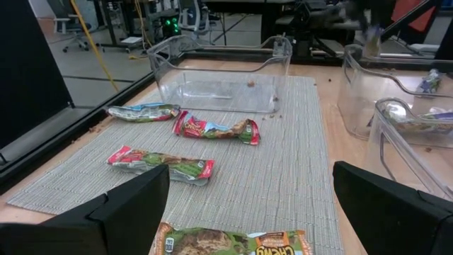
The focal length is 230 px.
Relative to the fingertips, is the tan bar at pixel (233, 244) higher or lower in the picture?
lower
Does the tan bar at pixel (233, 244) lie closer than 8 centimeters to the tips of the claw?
no
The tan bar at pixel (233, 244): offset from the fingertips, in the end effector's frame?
left 0.6 centimeters, then down 10.5 centimeters, then forward 5.6 centimeters
